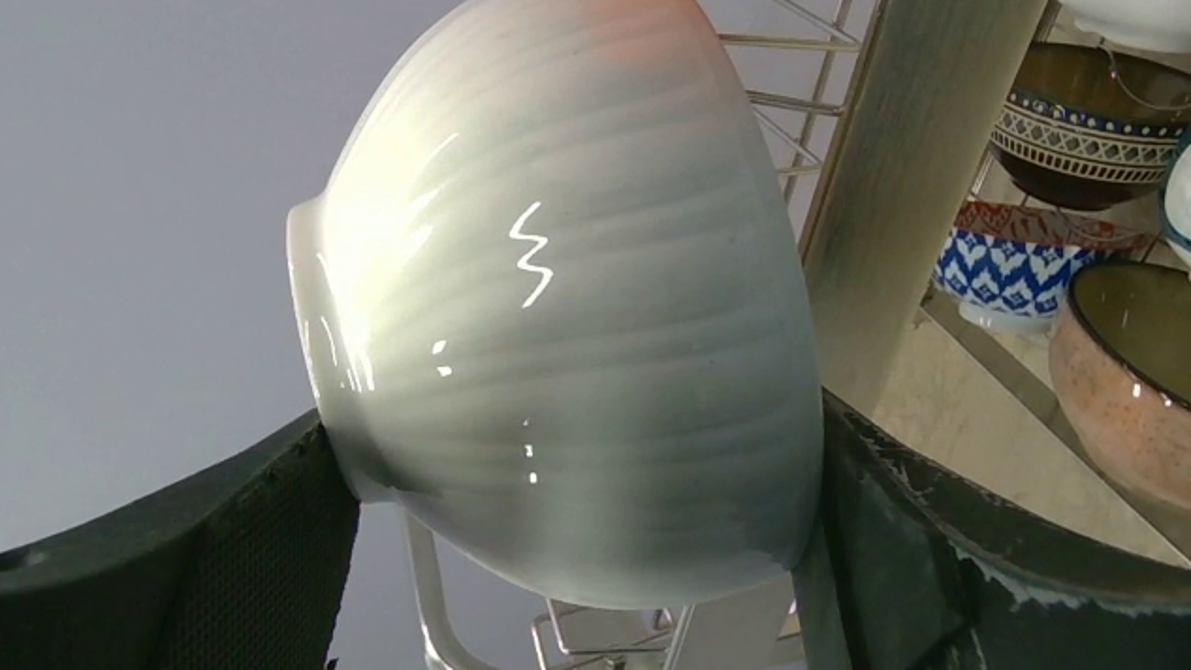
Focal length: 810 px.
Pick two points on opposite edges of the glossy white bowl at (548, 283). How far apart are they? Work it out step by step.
Actual size ≈ 6.9 cm
Edges: (306, 354), (795, 245)
Size in pixels = √((795 - 306)² + (354 - 245)²) = 501 px
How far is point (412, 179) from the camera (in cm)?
10.4
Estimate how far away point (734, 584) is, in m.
0.115
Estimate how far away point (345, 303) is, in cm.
10.9
